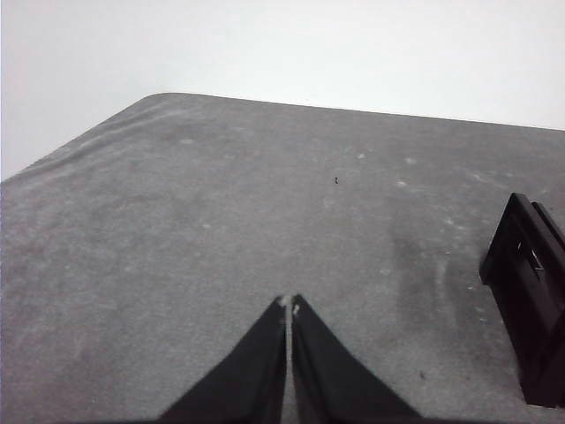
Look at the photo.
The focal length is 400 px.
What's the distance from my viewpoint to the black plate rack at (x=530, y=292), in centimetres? 26.0 cm, roughly.
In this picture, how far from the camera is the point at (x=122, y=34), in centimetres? Roughly 68.6 cm from the viewpoint.
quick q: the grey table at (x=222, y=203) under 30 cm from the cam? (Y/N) N
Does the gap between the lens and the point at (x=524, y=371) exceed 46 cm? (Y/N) N
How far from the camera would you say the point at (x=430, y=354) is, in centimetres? Close to 26.6 cm.
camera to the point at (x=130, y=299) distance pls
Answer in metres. Roughly 0.295 m from the viewpoint.
